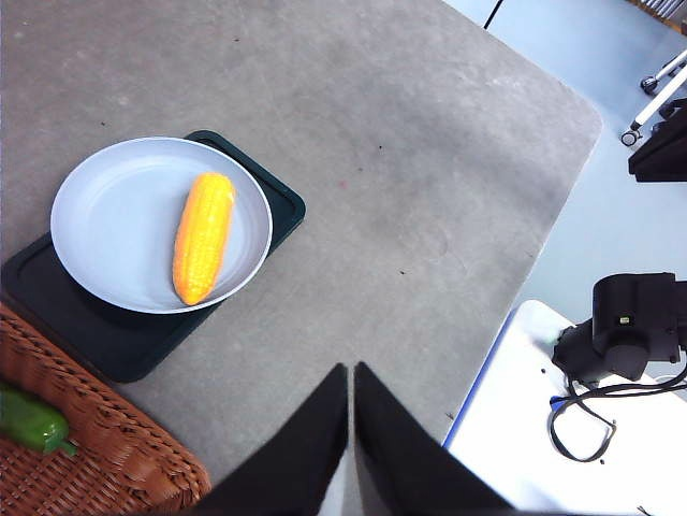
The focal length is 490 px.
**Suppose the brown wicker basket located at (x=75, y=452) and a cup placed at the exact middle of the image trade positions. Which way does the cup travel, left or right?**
left

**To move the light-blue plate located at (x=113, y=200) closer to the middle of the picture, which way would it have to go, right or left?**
right

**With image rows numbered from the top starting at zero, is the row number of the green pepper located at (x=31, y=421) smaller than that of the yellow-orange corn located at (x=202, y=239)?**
no

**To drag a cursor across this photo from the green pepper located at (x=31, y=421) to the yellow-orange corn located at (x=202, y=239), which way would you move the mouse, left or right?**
right

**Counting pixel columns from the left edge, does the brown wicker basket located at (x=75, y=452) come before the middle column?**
yes

